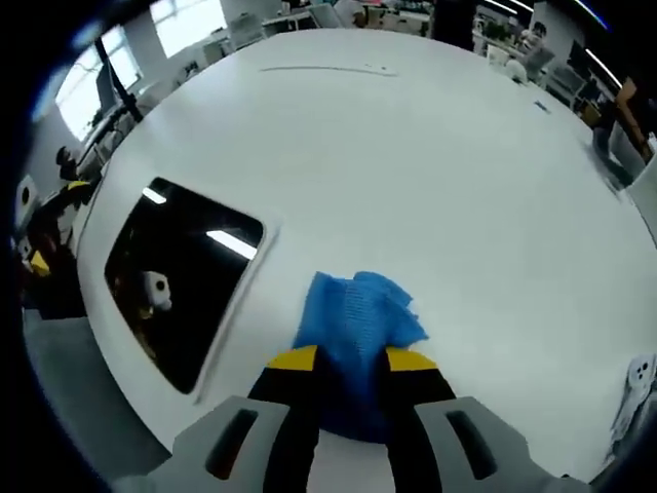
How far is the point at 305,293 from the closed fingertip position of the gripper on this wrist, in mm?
46

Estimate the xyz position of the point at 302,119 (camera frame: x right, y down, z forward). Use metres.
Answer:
(-0.045, -0.155, 0.219)

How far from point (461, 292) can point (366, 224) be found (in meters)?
0.09

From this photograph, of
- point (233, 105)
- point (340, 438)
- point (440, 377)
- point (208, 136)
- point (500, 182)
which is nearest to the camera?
point (440, 377)

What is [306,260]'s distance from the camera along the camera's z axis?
150mm

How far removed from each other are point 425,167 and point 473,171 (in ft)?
0.18

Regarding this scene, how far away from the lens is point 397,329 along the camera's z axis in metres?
0.10

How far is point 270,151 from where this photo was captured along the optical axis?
0.650 ft

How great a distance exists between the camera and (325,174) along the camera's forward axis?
7.07 inches

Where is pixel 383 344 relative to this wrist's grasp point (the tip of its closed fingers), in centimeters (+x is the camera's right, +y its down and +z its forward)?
(1.0, -1.0, -2.9)

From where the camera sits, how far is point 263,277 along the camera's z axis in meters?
0.15

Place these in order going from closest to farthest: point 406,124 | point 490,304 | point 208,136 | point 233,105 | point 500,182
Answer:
point 490,304 → point 500,182 → point 406,124 → point 208,136 → point 233,105

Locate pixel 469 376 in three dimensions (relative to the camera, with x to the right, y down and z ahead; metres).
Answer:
(0.088, 0.085, 0.111)

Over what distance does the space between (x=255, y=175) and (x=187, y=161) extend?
0.419 ft

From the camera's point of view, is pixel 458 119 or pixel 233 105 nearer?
pixel 458 119

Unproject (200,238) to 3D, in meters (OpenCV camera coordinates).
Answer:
(-0.119, -0.011, 0.157)

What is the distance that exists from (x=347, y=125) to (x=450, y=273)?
18.1 centimetres

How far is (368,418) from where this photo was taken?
0.08 m

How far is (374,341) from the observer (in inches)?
3.76

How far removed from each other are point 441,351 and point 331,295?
0.274 feet

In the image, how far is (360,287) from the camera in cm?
10.5

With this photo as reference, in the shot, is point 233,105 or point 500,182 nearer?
point 500,182

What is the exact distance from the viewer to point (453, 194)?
0.17 meters

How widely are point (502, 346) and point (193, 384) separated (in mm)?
231

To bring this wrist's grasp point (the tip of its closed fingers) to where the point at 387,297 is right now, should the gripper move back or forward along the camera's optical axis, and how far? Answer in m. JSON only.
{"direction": "back", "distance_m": 0.021}

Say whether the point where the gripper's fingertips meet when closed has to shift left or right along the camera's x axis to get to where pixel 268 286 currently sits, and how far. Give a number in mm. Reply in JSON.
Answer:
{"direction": "left", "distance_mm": 61}

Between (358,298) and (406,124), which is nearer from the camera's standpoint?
(358,298)
